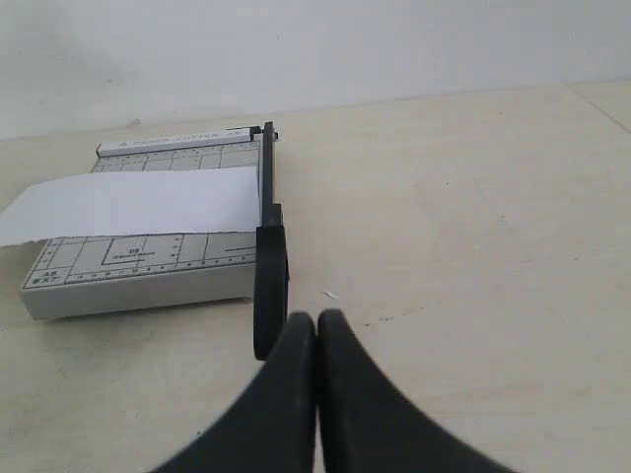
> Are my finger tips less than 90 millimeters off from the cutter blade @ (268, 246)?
No
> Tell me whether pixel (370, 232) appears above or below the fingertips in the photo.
Above
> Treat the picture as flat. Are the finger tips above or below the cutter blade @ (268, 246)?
Below
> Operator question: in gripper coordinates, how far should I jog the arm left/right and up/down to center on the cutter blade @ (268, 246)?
30 millimeters left, then 61 millimeters down
